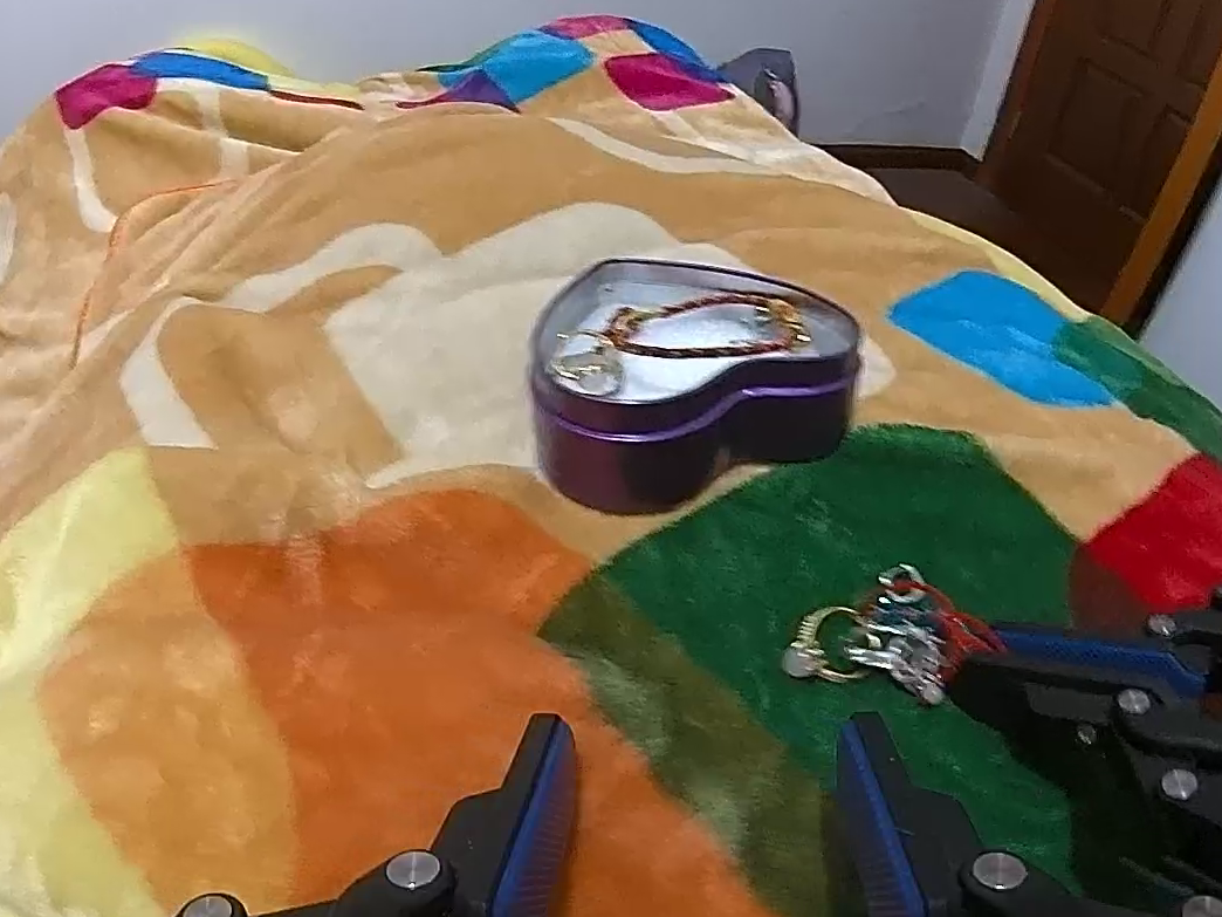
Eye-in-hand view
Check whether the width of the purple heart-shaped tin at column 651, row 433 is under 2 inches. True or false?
False

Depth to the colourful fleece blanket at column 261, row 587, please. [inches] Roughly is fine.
Roughly 6 inches

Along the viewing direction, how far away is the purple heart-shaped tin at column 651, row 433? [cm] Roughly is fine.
Roughly 18 centimeters

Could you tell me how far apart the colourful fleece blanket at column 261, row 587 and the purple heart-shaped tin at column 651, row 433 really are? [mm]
Roughly 101 millimeters

